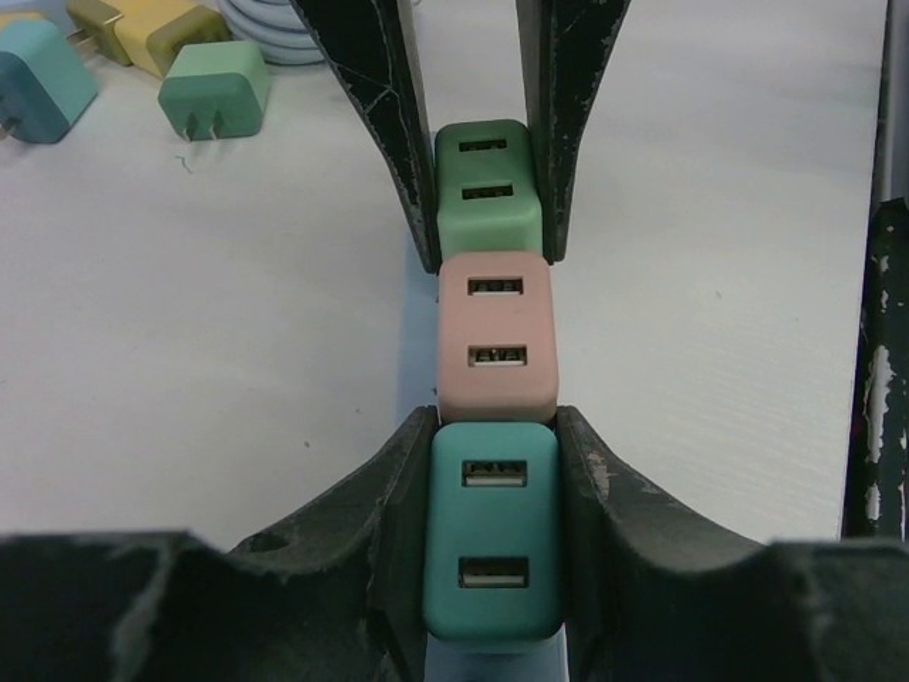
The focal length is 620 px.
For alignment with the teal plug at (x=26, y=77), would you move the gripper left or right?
Left
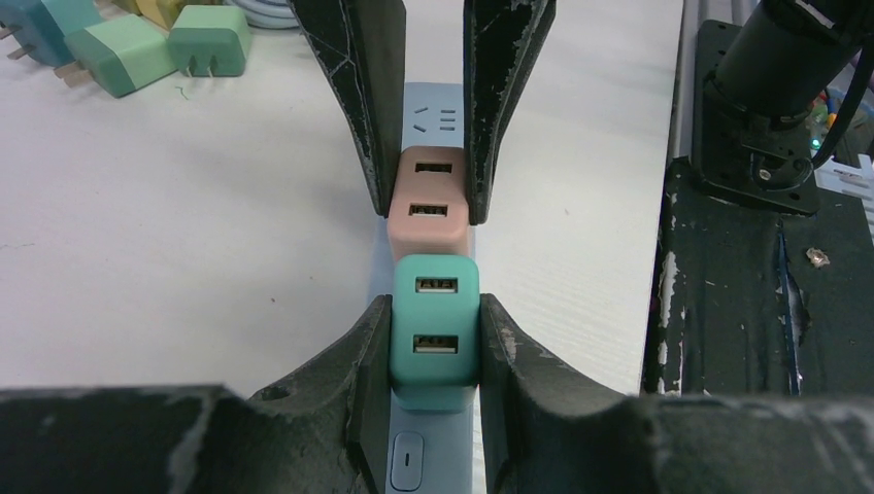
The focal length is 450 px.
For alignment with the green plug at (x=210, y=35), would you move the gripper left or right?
Left
